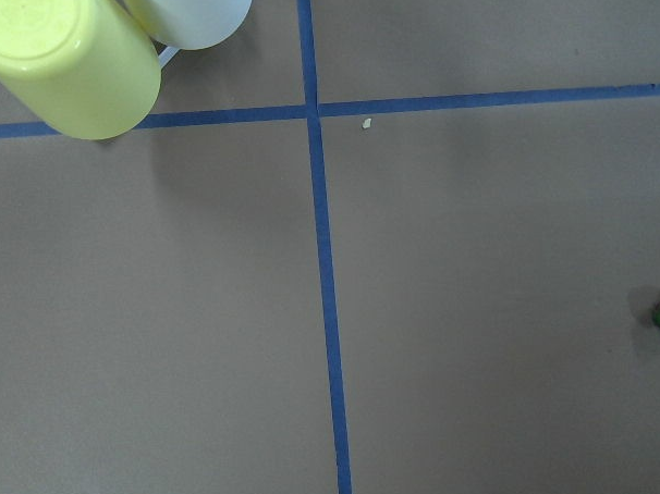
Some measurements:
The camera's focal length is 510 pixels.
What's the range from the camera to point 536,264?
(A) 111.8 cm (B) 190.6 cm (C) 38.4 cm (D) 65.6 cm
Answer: C
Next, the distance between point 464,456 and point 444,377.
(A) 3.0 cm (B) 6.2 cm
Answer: B
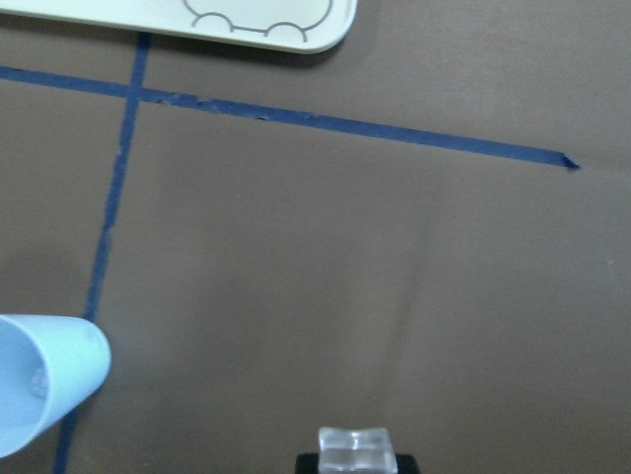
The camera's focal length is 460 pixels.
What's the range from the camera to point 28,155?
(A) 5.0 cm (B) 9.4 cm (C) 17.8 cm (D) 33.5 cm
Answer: D
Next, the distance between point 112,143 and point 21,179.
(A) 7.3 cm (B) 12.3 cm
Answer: A
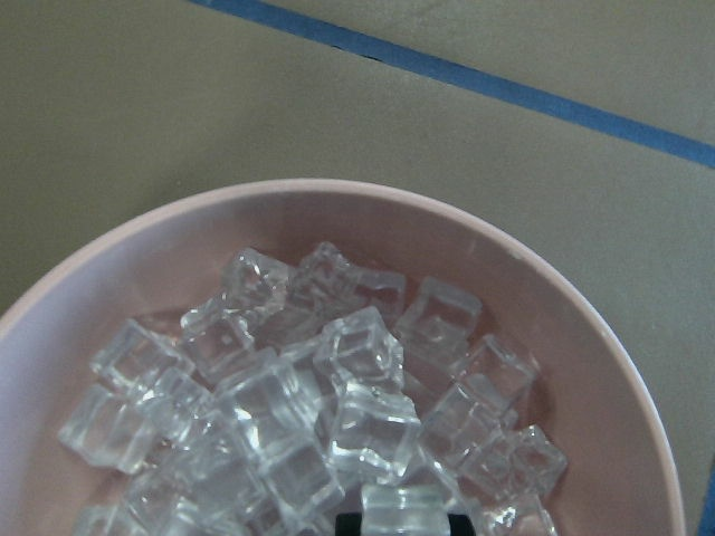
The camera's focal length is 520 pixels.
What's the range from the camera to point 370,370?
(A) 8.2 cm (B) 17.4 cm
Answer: B
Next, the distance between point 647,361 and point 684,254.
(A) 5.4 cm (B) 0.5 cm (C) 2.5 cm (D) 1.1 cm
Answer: A
